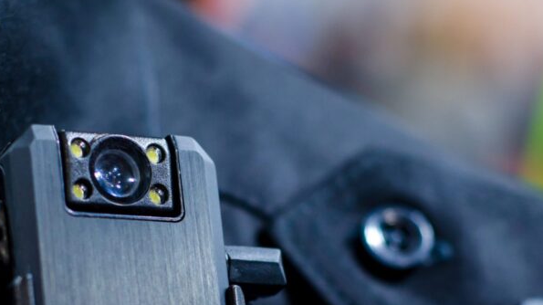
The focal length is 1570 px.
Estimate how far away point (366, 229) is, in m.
0.36
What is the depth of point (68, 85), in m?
0.32
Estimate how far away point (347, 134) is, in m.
0.39
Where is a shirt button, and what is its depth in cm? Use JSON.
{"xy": [398, 237], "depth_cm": 36.2}
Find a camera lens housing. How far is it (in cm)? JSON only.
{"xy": [120, 175], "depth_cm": 27.9}
